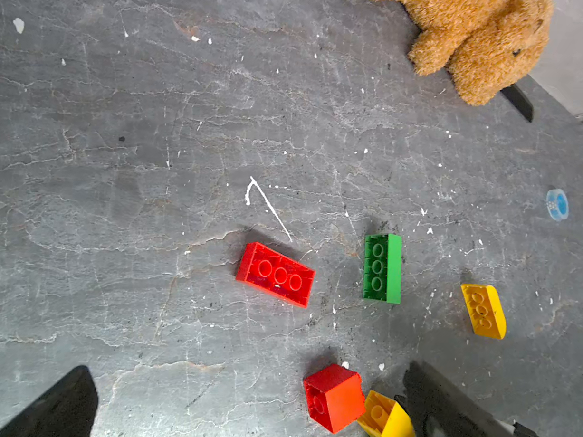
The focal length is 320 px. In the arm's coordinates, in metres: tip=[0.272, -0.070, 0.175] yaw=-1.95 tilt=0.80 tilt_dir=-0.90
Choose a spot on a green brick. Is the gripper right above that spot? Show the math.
Green brick: at (381, 246)
Going straight down, the gripper lands at: (151, 320)
Gap right in the picture ≈ 0.223 m
Gap up in the picture ≈ 0.057 m
Picture right, in the arm's axes = (cos(yaw), sin(yaw)) = (cos(-1.95), sin(-1.95)) = (-0.370, -0.929)
Picture up, in the arm's axes = (-sin(yaw), cos(yaw)) = (0.929, -0.370)
Move = gap right * picture right + gap up * picture up = 0.223 * (-0.370, -0.929) + 0.057 * (0.929, -0.370) = (-0.030, -0.228) m
Target = tip + move = (0.272, -0.070) + (-0.030, -0.228) = (0.242, -0.298) m
Distance to move = sqrt((-0.030)^2 + (-0.228)^2) = 0.230 m
Lined up (within 0.02 m)? 0.230 >= 0.02, so no
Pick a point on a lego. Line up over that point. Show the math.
Lego: at (267, 270)
Going straight down, the gripper lands at: (151, 320)
Gap right in the picture ≈ 0.087 m
Gap up in the picture ≈ 0.035 m
Picture right, in the arm's axes = (cos(yaw), sin(yaw)) = (cos(-1.95), sin(-1.95)) = (-0.370, -0.929)
Picture up, in the arm's axes = (-sin(yaw), cos(yaw)) = (0.929, -0.370)
Move = gap right * picture right + gap up * picture up = 0.087 * (-0.370, -0.929) + 0.035 * (0.929, -0.370) = (0.000, -0.094) m
Target = tip + move = (0.272, -0.070) + (0.000, -0.094) = (0.272, -0.164) m
Distance to move = sqrt(0.000^2 + (-0.094)^2) = 0.094 m
Lined up before the move (within 0.02 m)? 0.094 >= 0.02, so no
